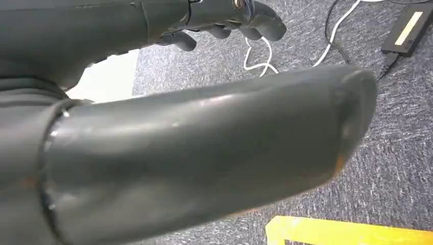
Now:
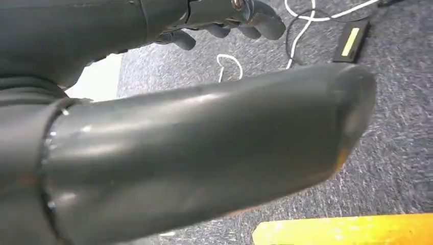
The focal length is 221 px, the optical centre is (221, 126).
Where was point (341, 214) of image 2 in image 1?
[368, 221]
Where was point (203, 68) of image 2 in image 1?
[227, 47]
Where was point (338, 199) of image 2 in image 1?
[367, 205]
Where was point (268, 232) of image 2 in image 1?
[283, 227]
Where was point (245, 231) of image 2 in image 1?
[258, 222]
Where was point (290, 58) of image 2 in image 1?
[329, 43]
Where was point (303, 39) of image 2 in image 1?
[346, 22]
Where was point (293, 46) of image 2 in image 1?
[334, 29]
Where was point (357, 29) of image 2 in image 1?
[420, 13]
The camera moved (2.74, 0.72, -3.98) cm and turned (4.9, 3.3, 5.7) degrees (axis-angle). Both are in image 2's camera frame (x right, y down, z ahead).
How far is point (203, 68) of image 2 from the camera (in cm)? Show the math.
Match in image 1: (227, 47)
Lens distortion: small
With the camera's turn undone = (227, 47) rotated by (-4.9, -3.3, -5.7) degrees = (208, 68)
Shift in x = 208 - 203 = 5 px, too small to triangulate
Depth ~ 93.4 cm
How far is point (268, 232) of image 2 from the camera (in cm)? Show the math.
Match in image 1: (283, 227)
Lens distortion: small
With the camera's turn undone = (283, 227) rotated by (-4.9, -3.3, -5.7) degrees = (283, 243)
Shift in x = 283 - 268 = 15 px
Pixels from centre = 283 - 221 = 62 px
Depth = (focal length * move right - pixels from centre * move ahead) / shift = (221 * 2.74 - 62 * (-3.98)) / 15 = (605.54 - (-246.76)) / 15 = 852.3 / 15 = 56.8 cm
